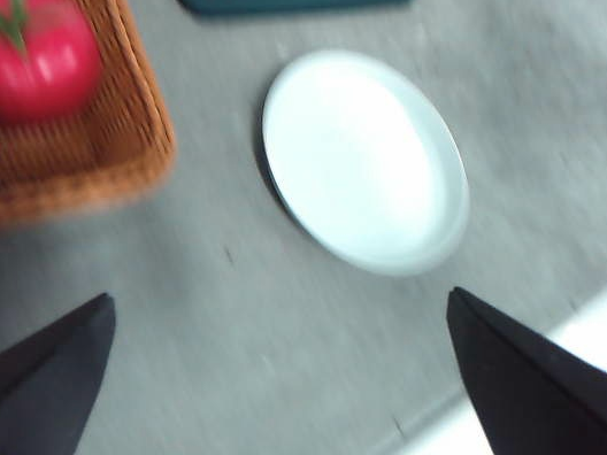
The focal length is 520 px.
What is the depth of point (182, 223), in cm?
34.8
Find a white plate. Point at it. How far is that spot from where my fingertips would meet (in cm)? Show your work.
Where the fingertips would meet: at (287, 305), depth ≈ 12.3 cm
White plate: at (365, 161), depth ≈ 43.1 cm
Forward = object depth - fingertip depth = 43.1 - 12.3 = 30.8 cm
Right of the fingertips ≈ 6.7 cm
Down from the fingertips ≈ -4.5 cm
Distance = √(forward² + right² + down²) = √(30.8² + 6.7² + (-4.5)²) = 31.8 cm
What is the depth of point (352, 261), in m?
0.381
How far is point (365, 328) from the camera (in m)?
0.373
